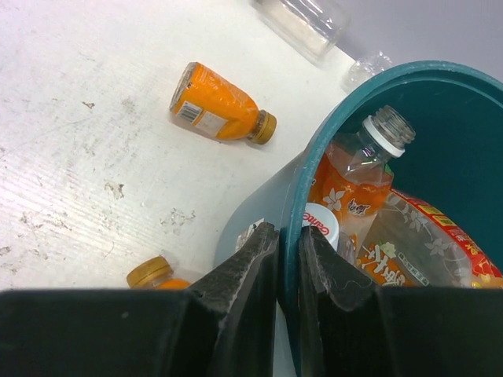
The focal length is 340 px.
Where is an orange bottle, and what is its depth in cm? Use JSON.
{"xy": [210, 102], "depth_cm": 36.1}
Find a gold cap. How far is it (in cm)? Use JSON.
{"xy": [154, 269], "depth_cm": 32.1}
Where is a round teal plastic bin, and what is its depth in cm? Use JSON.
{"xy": [485, 164], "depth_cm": 28.5}
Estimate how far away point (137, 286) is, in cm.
31.3
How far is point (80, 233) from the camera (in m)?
0.330
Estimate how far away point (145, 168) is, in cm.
37.0
